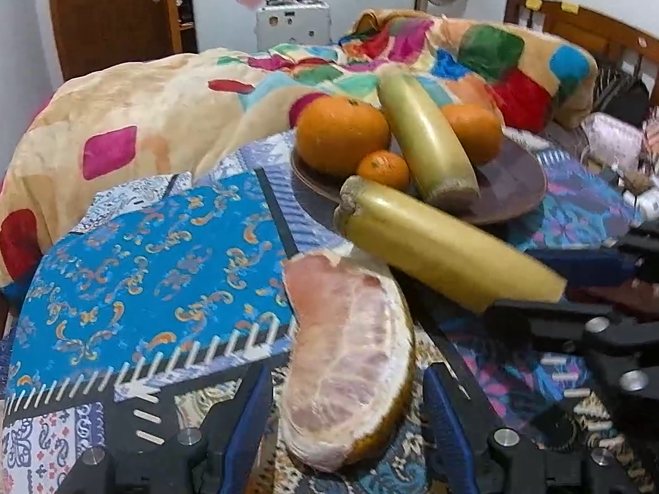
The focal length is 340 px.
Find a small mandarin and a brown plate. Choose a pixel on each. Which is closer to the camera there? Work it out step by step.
Small mandarin: pixel (384, 170), depth ≈ 19.5 cm
Brown plate: pixel (515, 192), depth ≈ 22.2 cm
Comparison: 19.5 < 22.2
Closer: small mandarin
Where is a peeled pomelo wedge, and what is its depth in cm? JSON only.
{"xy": [348, 354], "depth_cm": 12.7}
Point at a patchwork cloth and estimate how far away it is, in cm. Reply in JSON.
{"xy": [136, 281], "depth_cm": 17.7}
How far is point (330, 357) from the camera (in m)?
0.128
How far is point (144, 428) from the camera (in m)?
0.120
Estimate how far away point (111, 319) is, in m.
0.159
